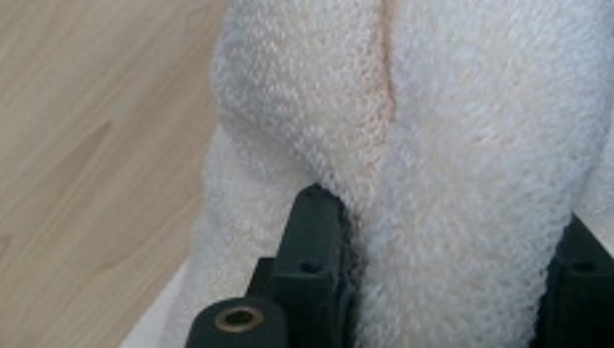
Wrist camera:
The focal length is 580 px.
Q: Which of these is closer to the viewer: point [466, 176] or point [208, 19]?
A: Point [466, 176] sits closer.
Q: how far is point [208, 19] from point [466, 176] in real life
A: It's about 0.265 m.
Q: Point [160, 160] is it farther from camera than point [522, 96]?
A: Yes
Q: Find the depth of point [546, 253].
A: Point [546, 253] sits about 0.077 m away.
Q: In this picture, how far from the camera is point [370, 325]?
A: Its depth is about 0.082 m.
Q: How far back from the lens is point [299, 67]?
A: I'd estimate 0.092 m.
